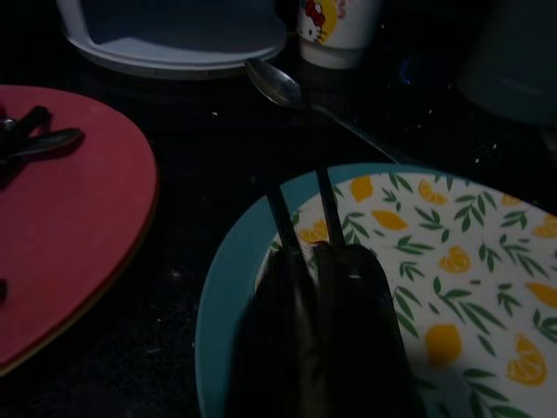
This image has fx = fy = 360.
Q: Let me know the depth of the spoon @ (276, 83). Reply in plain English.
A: Approximately 314 millimetres.
